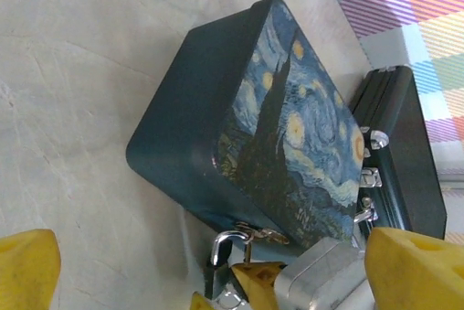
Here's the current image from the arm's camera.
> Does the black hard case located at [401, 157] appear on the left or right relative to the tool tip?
right
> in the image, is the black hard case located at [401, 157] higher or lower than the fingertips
higher
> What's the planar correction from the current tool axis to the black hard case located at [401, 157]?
24cm right / 17cm down
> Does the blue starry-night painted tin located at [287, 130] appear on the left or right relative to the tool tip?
right
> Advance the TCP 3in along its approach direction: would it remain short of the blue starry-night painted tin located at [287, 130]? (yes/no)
yes
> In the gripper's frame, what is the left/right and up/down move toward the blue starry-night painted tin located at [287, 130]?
5cm right / 3cm down
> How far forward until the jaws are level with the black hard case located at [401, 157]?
30cm
